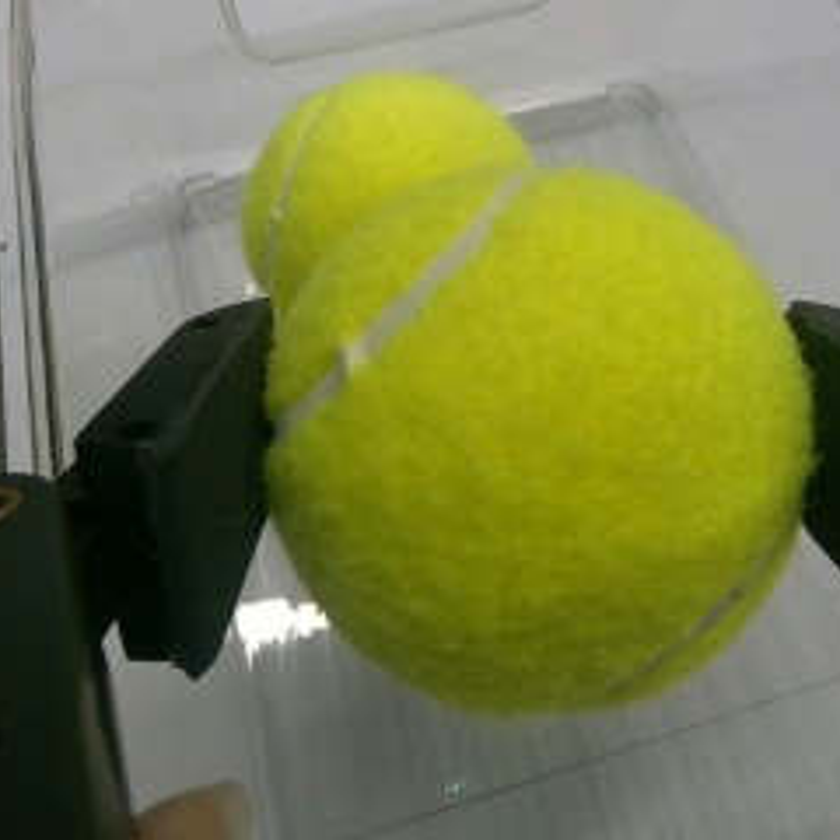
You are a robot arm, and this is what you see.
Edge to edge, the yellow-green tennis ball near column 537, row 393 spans 7 cm.
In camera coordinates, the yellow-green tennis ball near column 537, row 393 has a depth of 8 cm.
